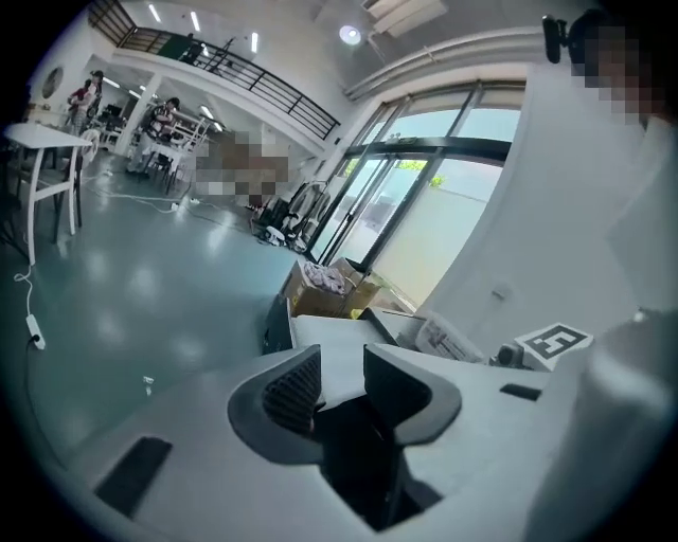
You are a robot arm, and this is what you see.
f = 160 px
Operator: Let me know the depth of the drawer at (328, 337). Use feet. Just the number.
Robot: 1.0
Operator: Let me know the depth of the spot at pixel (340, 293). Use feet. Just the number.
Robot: 4.3
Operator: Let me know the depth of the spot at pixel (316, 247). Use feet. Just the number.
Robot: 10.1
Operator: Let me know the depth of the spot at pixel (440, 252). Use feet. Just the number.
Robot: 4.5
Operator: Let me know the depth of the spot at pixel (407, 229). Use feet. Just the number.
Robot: 5.7
